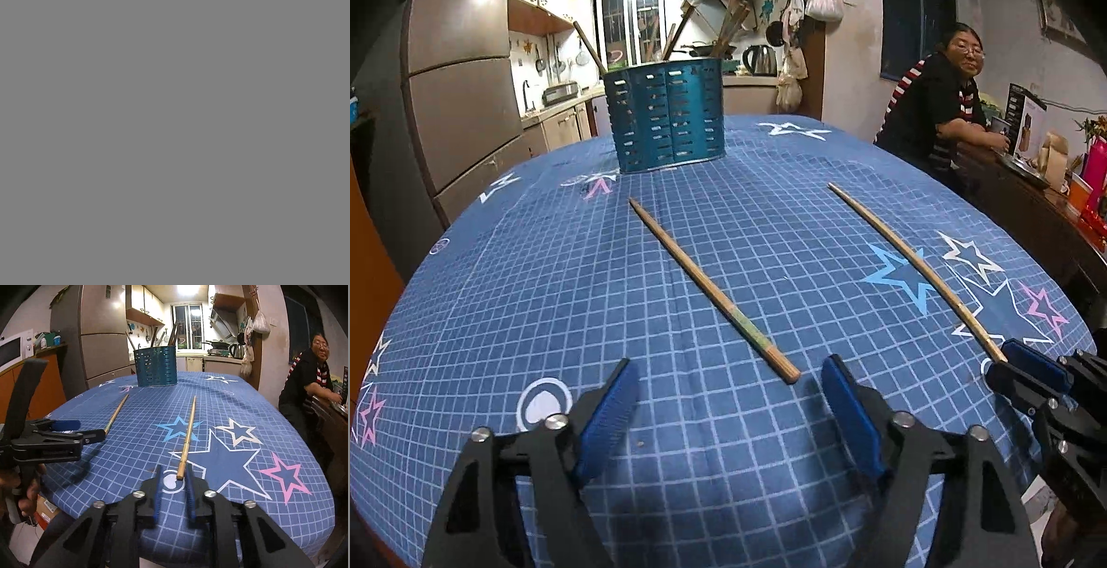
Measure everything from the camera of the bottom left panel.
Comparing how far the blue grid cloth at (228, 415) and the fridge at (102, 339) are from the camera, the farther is the fridge.
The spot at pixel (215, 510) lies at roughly 6.1 centimetres from the camera.
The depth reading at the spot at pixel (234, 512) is 6.1 centimetres.
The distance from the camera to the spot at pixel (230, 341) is 187.0 centimetres.
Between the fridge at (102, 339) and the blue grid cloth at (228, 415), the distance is 108.8 centimetres.
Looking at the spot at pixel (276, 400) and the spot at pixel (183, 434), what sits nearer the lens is the spot at pixel (183, 434).
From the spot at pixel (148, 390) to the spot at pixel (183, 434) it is 27.1 centimetres.
